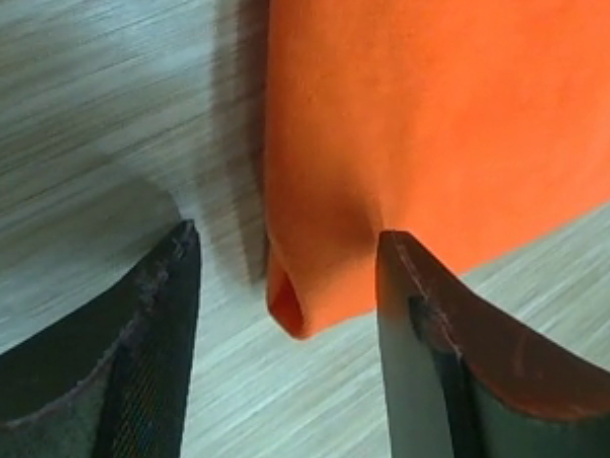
- What's the depth to the spot at (242,369)?
[1] 37.9 in [2] 12.5 in [3] 21.8 in [4] 7.2 in
- 4
- Estimate the true distance between the spot at (286,142) and the spot at (185,163).
- 0.7 in.
- Give the 3D distance separating the spot at (558,124) and the spot at (331,211).
[1] 1.4 in [2] 2.6 in
- 2
